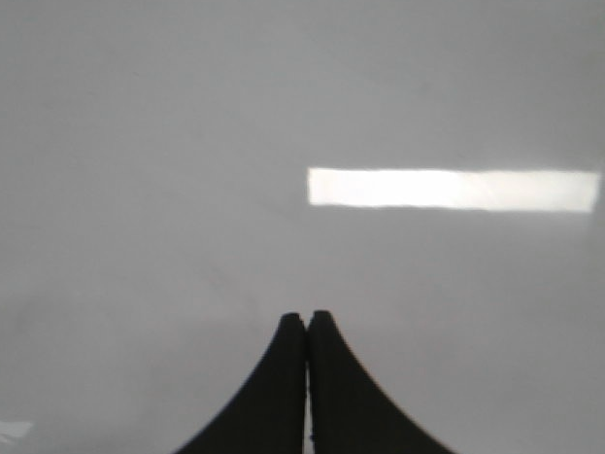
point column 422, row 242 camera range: 19.6 cm
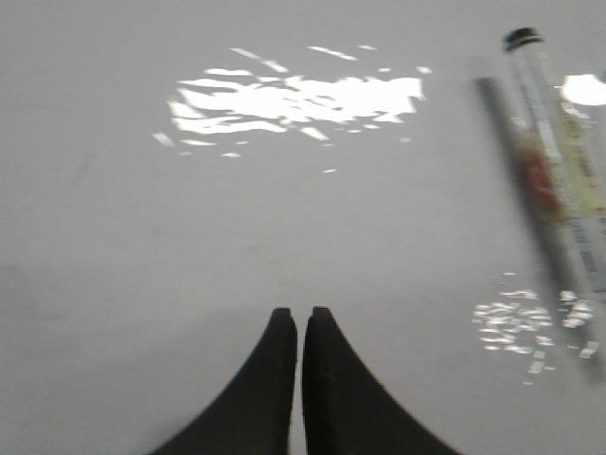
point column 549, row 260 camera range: 20.5 cm
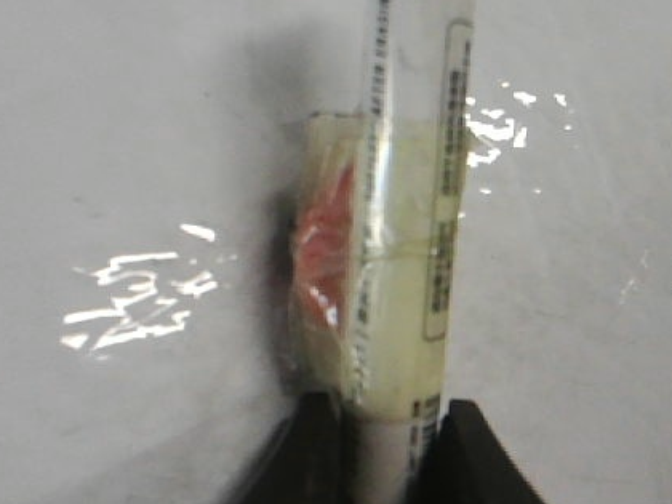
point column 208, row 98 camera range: 12.4 cm
